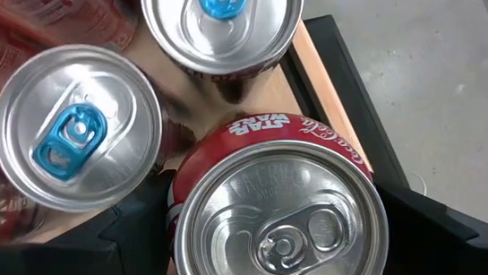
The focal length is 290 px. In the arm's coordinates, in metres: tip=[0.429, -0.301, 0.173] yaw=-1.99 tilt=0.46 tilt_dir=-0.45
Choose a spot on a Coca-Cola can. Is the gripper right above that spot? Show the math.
Coca-Cola can: at (3, 215)
Spot straight below the gripper: (277, 185)
Error right in the image ≈ -0.097 m
Error up in the image ≈ -0.010 m
Image right, in the arm's axes = (cos(yaw), sin(yaw)) = (cos(-1.99), sin(-1.99)) = (-0.407, -0.913)
Image up, in the arm's axes = (-sin(yaw), cos(yaw)) = (0.913, -0.407)
Move = error right × image right + error up × image up = -0.097 × (-0.407, -0.913) + (-0.010) × (0.913, -0.407) = (0.030, 0.093) m
New position = tip + move = (0.429, -0.301) + (0.030, 0.093) = (0.459, -0.208) m
Distance to move = √(0.030² + 0.093²) = 0.098 m
Lined up (within 0.02 m)? 0.098 ≥ 0.02, so no
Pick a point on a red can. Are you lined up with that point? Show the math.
Red can: at (66, 10)
Spot straight below the gripper: (277, 185)
Error right in the image ≈ -0.099 m
Error up in the image ≈ 0.083 m
Image right, in the arm's axes = (cos(yaw), sin(yaw)) = (cos(-1.99), sin(-1.99)) = (-0.407, -0.913)
Image up, in the arm's axes = (-sin(yaw), cos(yaw)) = (0.913, -0.407)
Move = error right × image right + error up × image up = -0.099 × (-0.407, -0.913) + 0.083 × (0.913, -0.407) = (0.116, 0.057) m
New position = tip + move = (0.429, -0.301) + (0.116, 0.057) = (0.545, -0.244) m
Distance to move = √(0.116² + 0.057²) = 0.129 m
Lined up (within 0.02 m)? 0.129 ≥ 0.02, so no
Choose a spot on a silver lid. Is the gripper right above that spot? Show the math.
Silver lid: at (76, 129)
Spot straight below the gripper: (277, 185)
Error right in the image ≈ -0.066 m
Error up in the image ≈ 0.019 m
Image right, in the arm's axes = (cos(yaw), sin(yaw)) = (cos(-1.99), sin(-1.99)) = (-0.407, -0.913)
Image up, in the arm's axes = (-sin(yaw), cos(yaw)) = (0.913, -0.407)
Move = error right × image right + error up × image up = -0.066 × (-0.407, -0.913) + 0.019 × (0.913, -0.407) = (0.044, 0.053) m
New position = tip + move = (0.429, -0.301) + (0.044, 0.053) = (0.473, -0.248) m
Distance to move = √(0.044² + 0.053²) = 0.069 m
Lined up (within 0.02 m)? 0.069 ≥ 0.02, so no
